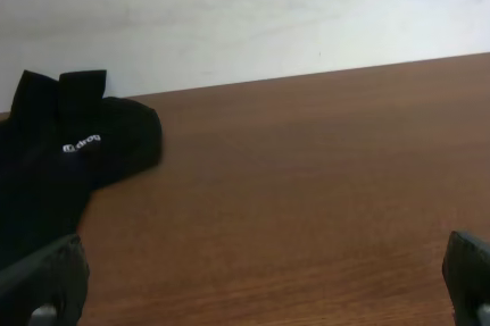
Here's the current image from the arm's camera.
Relative to the gripper, the white logo is on the left.
The along-axis distance from the fingertips to the white logo works out to 32 cm.
